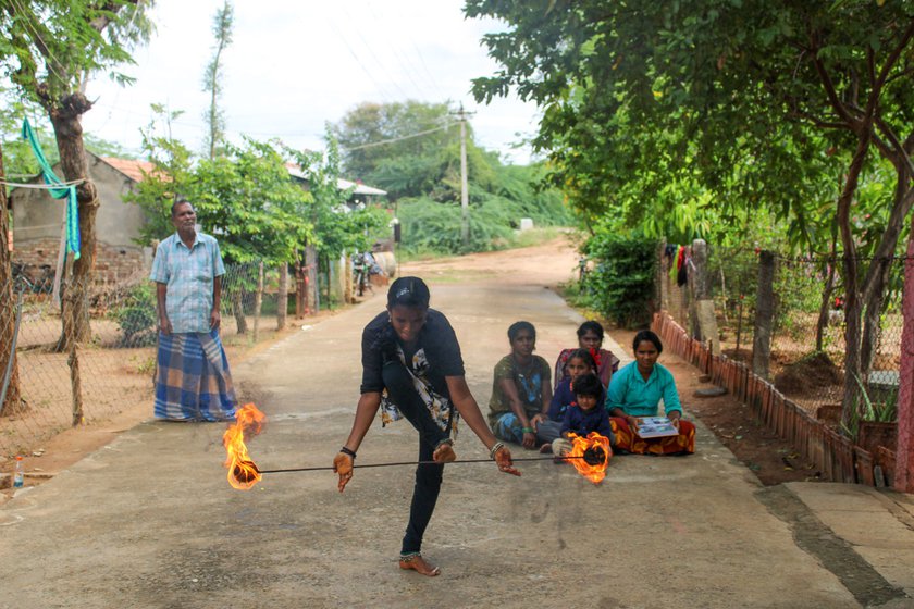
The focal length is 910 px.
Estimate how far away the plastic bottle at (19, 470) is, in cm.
640.2
